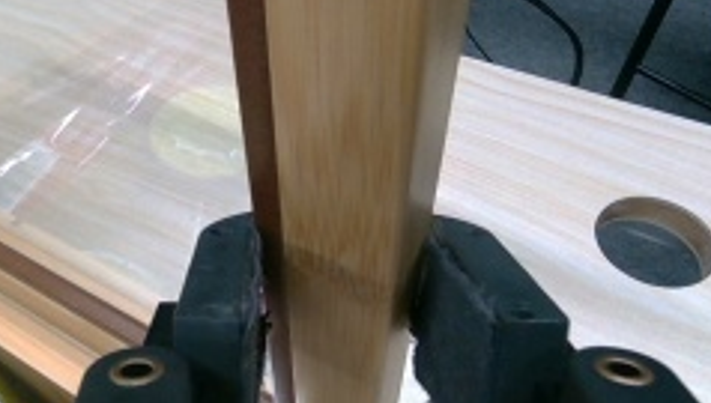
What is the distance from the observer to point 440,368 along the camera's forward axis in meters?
0.089

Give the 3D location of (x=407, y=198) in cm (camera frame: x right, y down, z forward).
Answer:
(0.6, 0.0, 7.8)

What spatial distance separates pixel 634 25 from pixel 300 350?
1.506m

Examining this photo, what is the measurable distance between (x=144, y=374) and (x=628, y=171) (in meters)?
0.306

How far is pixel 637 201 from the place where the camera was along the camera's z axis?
0.319 meters

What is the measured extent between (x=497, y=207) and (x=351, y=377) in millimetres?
223

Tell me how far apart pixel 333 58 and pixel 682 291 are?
26.4cm

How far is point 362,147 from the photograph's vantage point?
7.3 centimetres

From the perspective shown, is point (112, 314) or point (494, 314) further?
point (112, 314)

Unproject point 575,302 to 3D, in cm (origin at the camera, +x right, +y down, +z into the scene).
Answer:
(9.1, 4.3, 28.1)

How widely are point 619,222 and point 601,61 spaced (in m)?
1.147

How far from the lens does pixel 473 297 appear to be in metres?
0.081

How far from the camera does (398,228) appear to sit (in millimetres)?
80

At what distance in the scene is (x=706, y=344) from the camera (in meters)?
0.269

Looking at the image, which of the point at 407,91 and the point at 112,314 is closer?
the point at 407,91

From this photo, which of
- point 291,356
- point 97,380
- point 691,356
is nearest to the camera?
point 97,380

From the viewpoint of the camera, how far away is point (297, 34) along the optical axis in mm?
66

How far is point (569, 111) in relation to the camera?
357 mm

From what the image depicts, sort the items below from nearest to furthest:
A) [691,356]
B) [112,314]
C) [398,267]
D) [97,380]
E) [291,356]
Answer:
[97,380]
[398,267]
[291,356]
[112,314]
[691,356]

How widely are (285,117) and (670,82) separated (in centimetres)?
138.9

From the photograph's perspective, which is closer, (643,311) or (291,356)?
(291,356)

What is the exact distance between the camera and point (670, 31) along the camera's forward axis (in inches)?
55.96

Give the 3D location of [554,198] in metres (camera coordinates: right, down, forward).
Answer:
(0.092, -0.001, 0.318)
